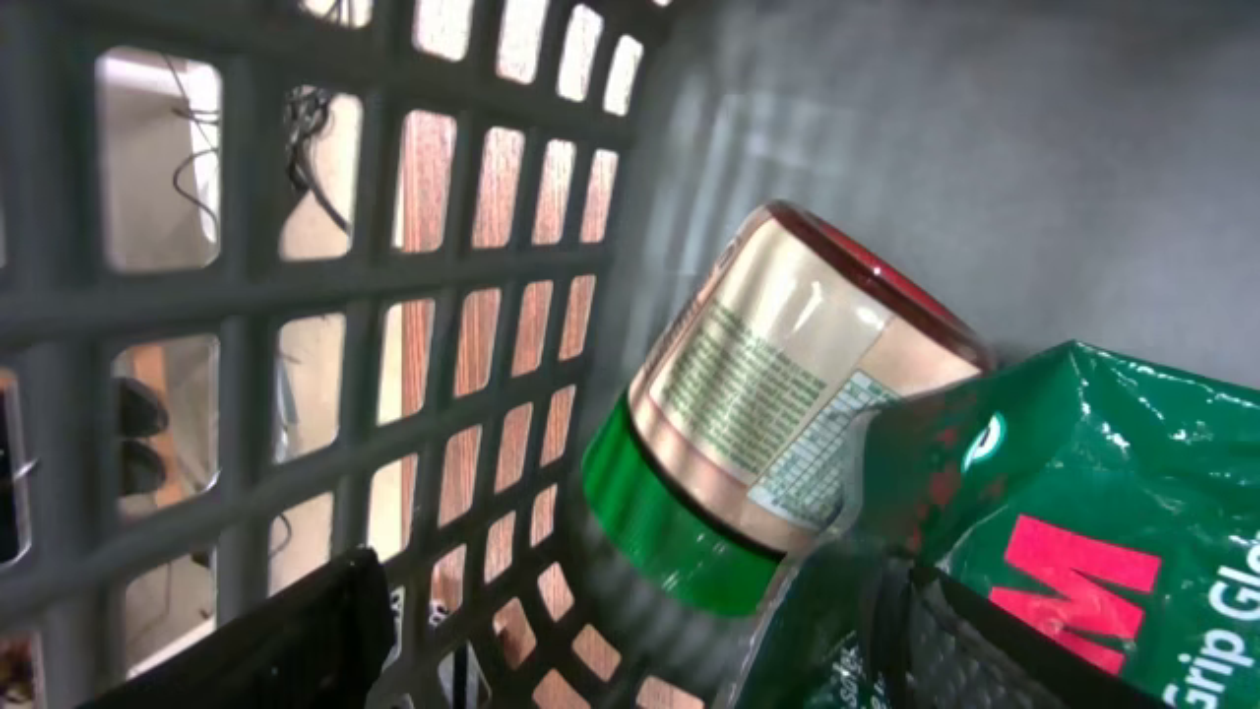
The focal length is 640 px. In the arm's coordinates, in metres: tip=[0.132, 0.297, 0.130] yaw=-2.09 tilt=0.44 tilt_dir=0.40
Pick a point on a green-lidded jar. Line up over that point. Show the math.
Green-lidded jar: at (808, 337)
Spot straight below the gripper: (705, 472)
Error right in the image ≈ 0.019 m
Error up in the image ≈ 0.031 m
Image right, in the arm's axes = (cos(yaw), sin(yaw)) = (cos(-2.09), sin(-2.09)) = (-0.496, -0.868)
Image up, in the arm's axes = (-sin(yaw), cos(yaw)) = (0.868, -0.496)
Move = error right × image right + error up × image up = 0.019 × (-0.496, -0.868) + 0.031 × (0.868, -0.496) = (0.017, -0.032) m
Target = tip + move = (0.132, 0.297) + (0.017, -0.032) = (0.149, 0.265) m
Distance to move = √(0.017² + (-0.032)²) = 0.036 m
Lined up already (within 0.02 m)? 0.036 ≥ 0.02, so no
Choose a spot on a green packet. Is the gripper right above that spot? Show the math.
Green packet: at (1060, 479)
Spot straight below the gripper: (705, 472)
Error right in the image ≈ 0.075 m
Error up in the image ≈ -0.004 m
Image right, in the arm's axes = (cos(yaw), sin(yaw)) = (cos(-2.09), sin(-2.09)) = (-0.496, -0.868)
Image up, in the arm's axes = (-sin(yaw), cos(yaw)) = (0.868, -0.496)
Move = error right × image right + error up × image up = 0.075 × (-0.496, -0.868) + (-0.004) × (0.868, -0.496) = (-0.041, -0.063) m
Target = tip + move = (0.132, 0.297) + (-0.041, -0.063) = (0.091, 0.234) m
Distance to move = √((-0.041)² + (-0.063)²) = 0.075 m
Lined up (within 0.02 m)? 0.075 ≥ 0.02, so no
